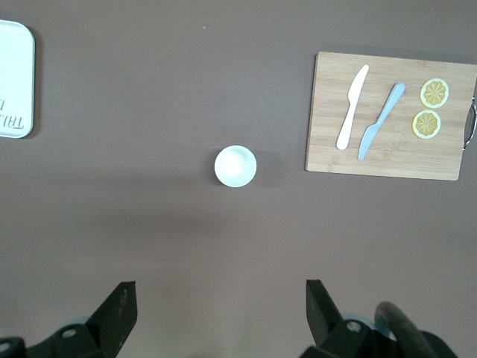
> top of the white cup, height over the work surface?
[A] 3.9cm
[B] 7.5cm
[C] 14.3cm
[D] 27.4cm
B
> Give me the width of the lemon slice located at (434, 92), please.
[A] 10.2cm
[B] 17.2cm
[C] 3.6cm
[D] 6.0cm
D
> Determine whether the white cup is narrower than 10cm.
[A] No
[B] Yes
B
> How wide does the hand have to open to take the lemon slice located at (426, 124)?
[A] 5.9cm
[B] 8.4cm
A
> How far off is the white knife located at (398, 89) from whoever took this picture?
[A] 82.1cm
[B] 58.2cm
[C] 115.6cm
B
